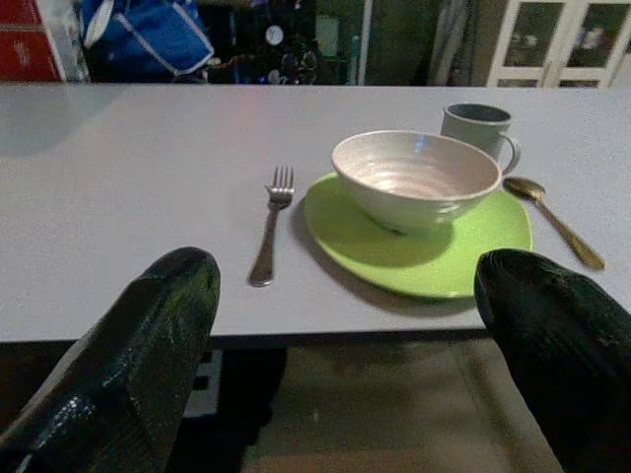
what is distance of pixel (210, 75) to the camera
0.97 metres
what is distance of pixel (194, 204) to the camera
0.41 metres
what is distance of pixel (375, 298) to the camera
0.30 metres
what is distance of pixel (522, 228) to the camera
0.37 metres
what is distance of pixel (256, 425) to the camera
0.89 metres
